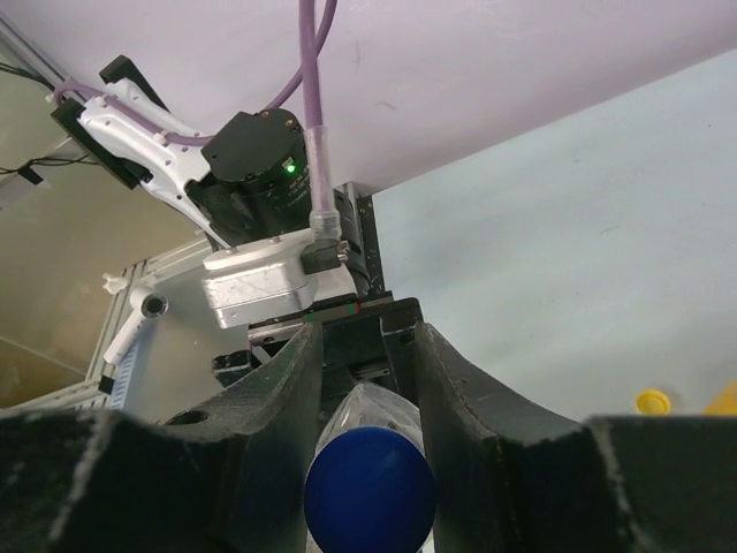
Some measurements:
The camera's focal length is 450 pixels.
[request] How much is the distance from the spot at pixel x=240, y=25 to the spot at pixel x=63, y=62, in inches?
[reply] The distance from the spot at pixel x=240, y=25 to the spot at pixel x=63, y=62 is 10.5 in.
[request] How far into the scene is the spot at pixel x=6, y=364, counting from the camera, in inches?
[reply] Looking through the camera, the spot at pixel x=6, y=364 is about 57.9 in away.
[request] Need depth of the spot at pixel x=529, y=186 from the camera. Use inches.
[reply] The camera is separated from the spot at pixel x=529, y=186 by 26.7 in.
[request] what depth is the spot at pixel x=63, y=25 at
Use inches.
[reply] The depth of the spot at pixel x=63, y=25 is 24.2 in.
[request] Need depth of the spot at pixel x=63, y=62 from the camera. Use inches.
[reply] In this image, the depth of the spot at pixel x=63, y=62 is roughly 25.6 in.
